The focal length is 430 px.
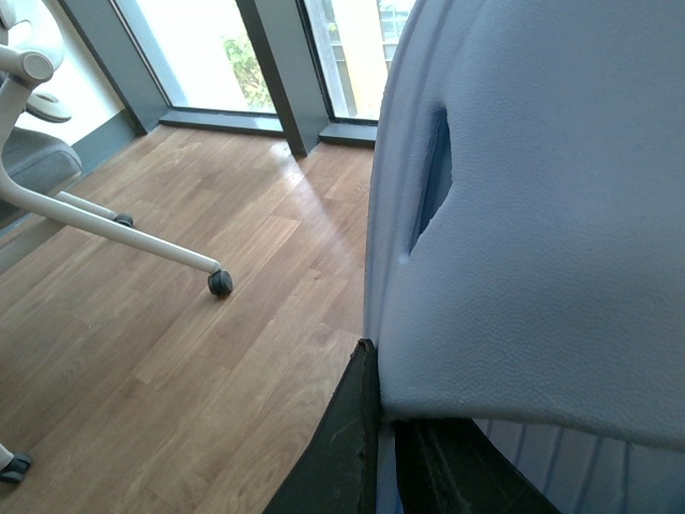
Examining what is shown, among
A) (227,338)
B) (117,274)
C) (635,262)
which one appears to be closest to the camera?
(635,262)

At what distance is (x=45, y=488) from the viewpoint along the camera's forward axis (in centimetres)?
78.0

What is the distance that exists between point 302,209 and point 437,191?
1.137 m

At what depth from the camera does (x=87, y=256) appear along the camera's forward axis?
4.229ft

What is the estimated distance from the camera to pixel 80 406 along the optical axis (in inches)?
35.10

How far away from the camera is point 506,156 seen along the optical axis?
6.7 centimetres

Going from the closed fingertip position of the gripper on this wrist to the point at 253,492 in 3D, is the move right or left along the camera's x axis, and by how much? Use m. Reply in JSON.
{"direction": "left", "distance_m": 0.150}

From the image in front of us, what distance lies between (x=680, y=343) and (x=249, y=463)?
2.481 ft

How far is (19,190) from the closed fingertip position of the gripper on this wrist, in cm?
77.4

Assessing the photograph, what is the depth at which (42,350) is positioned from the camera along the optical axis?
1.044 m

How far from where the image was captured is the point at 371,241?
10.3 centimetres

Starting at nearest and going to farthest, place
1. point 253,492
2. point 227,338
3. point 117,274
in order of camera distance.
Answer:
1. point 253,492
2. point 227,338
3. point 117,274

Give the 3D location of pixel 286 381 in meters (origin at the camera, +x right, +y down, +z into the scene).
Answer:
(-0.104, 0.223, 0.803)

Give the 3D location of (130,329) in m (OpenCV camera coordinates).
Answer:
(-0.508, 0.159, 1.019)

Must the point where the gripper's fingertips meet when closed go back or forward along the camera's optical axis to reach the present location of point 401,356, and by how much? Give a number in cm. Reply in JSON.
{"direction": "back", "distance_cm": 2.9}

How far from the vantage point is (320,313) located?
90.3 cm

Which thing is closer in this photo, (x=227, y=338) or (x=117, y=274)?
(x=227, y=338)

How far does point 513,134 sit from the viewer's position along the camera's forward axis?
67mm

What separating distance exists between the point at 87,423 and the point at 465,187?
1010 mm

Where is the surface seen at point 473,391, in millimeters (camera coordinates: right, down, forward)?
(20, 20, 65)

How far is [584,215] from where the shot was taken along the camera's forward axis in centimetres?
6.1

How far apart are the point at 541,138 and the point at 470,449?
0.048m

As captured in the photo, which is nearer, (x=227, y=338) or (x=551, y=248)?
(x=551, y=248)

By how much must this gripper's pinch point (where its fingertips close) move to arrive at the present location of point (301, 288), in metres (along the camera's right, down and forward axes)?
(-0.101, 0.037, 0.871)

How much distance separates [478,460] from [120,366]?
1.037 meters

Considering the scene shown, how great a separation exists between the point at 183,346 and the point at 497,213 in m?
0.965

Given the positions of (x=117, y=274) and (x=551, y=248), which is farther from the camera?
(x=117, y=274)
